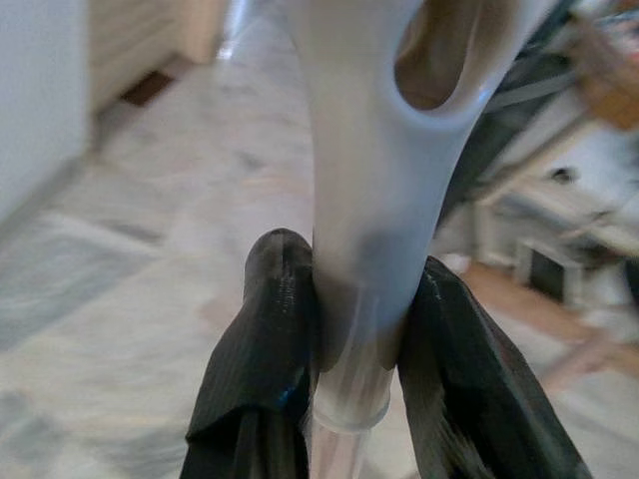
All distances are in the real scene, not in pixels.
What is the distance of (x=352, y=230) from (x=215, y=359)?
0.103ft

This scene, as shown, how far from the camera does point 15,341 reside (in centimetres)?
74.4

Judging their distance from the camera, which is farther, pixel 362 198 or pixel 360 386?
pixel 360 386

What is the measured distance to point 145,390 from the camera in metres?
0.773

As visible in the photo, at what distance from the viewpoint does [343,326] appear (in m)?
0.078

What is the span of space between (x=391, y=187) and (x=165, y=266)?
933 millimetres

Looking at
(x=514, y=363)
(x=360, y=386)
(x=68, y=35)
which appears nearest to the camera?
(x=514, y=363)

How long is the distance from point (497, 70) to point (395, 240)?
3.1cm

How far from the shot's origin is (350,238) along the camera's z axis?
0.067 m

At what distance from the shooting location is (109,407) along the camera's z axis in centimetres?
74.7

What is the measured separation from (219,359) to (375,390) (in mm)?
38

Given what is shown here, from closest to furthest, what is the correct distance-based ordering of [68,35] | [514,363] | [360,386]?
[514,363] → [360,386] → [68,35]

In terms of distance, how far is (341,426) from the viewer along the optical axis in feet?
0.335

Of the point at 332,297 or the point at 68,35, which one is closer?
the point at 332,297

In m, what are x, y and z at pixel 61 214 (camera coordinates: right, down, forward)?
(-0.579, -0.051, 0.890)

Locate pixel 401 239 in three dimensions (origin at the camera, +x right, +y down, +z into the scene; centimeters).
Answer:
(1.3, 0.0, 6.5)

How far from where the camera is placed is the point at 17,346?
742 mm

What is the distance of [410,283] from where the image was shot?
0.070 metres

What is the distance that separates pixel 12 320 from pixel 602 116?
4.321 feet

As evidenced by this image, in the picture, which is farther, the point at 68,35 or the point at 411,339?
the point at 68,35

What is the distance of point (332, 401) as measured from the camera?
0.094 m

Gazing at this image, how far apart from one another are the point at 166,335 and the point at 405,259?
2.811 feet

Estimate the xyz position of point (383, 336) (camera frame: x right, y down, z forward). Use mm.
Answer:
(11, 18, 75)
